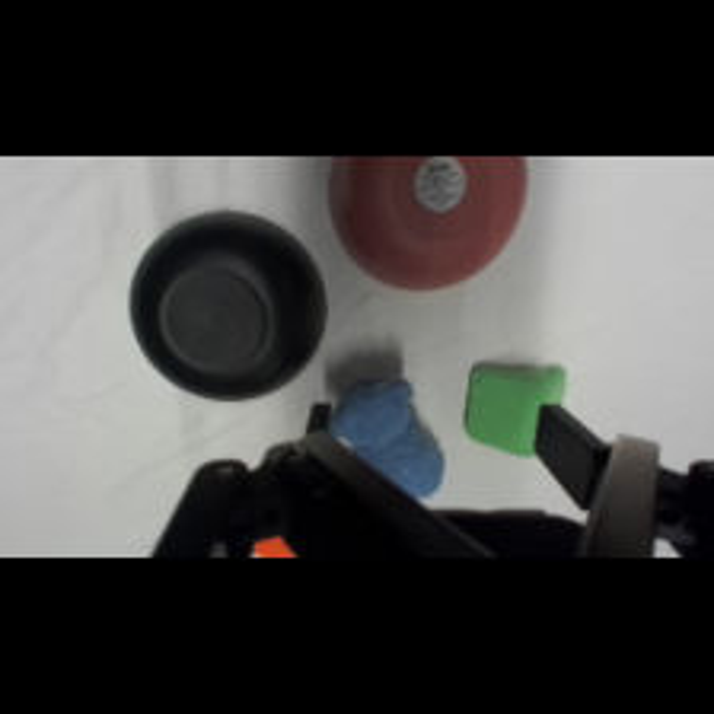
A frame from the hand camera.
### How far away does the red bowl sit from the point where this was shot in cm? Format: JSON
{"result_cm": 33.3}

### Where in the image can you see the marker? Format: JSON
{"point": null}

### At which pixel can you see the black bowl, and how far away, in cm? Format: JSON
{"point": [227, 304], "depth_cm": 30.3}

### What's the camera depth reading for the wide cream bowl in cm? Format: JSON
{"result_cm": null}

